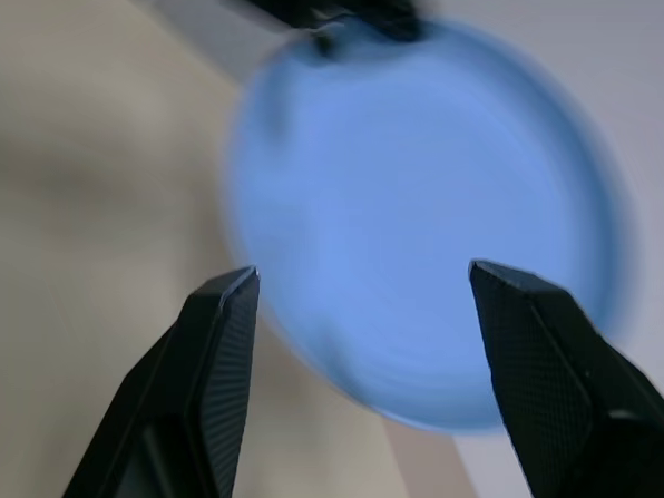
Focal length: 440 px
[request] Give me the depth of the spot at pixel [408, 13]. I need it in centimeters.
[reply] It's roughly 20.9 centimeters from the lens.
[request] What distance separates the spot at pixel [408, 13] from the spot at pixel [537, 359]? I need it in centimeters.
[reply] Best guess: 18.9 centimeters.
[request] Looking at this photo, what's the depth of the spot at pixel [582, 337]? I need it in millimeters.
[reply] The depth is 67 millimeters.
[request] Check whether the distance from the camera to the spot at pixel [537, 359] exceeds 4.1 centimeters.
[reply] Yes
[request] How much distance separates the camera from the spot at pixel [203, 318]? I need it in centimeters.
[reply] I'd say 7.1 centimeters.
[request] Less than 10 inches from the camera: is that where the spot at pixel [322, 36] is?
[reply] Yes
